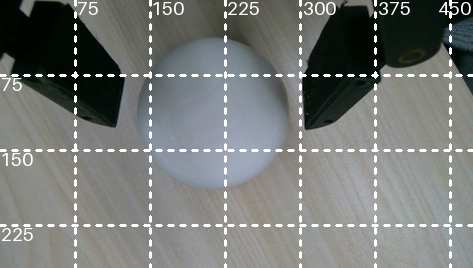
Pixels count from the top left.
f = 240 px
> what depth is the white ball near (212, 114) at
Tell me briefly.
The camera sees the white ball near (212, 114) at a depth of 100 millimetres.
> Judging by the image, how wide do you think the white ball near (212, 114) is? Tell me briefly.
For the white ball near (212, 114), the width is 64 millimetres.
